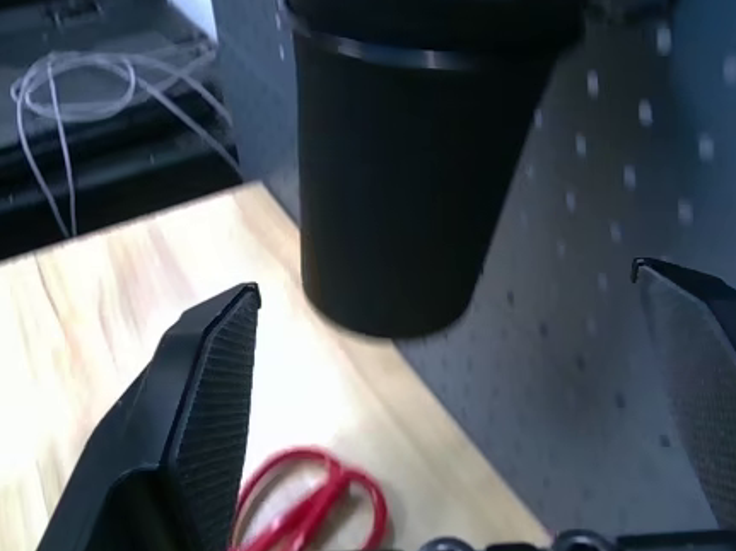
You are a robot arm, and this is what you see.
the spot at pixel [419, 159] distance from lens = 18.1 centimeters
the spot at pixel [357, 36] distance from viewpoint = 16.3 centimeters
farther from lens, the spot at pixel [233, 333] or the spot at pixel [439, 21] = The spot at pixel [439, 21]
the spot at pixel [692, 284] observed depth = 10.8 centimeters
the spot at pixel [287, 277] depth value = 53.1 centimeters
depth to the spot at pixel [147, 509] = 8.5 centimeters
